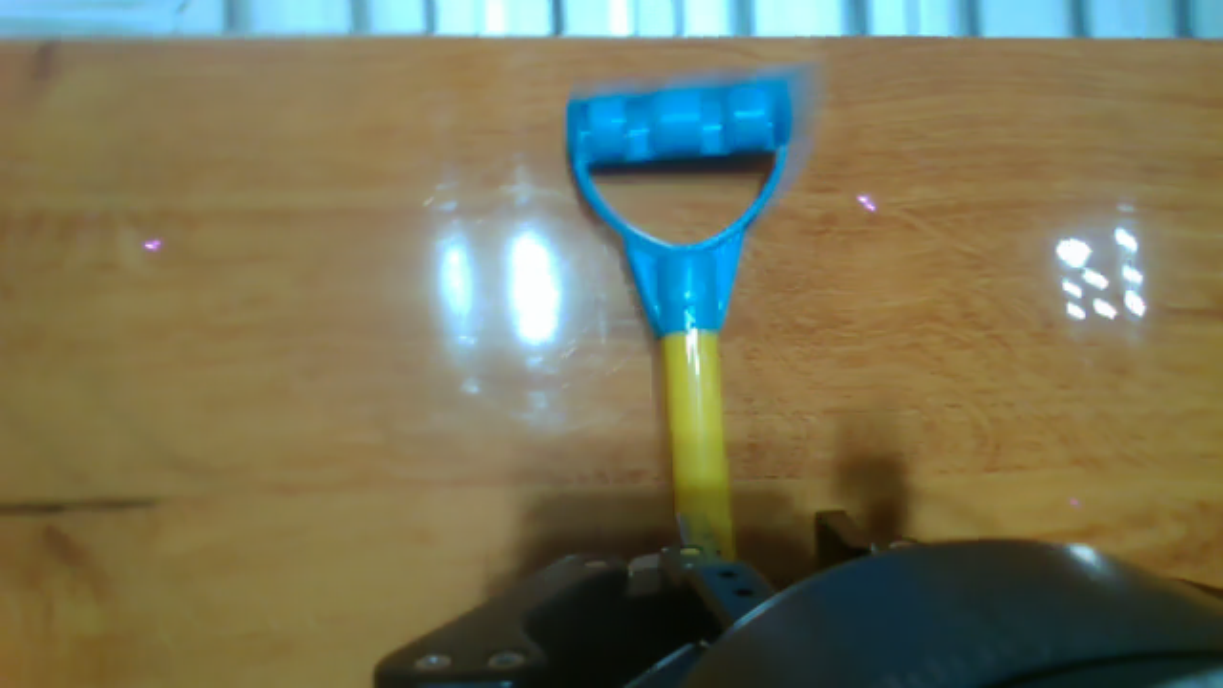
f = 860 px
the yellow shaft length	3 inches
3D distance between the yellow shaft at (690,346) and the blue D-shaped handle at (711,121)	3 inches
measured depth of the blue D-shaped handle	12 inches
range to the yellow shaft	12 inches
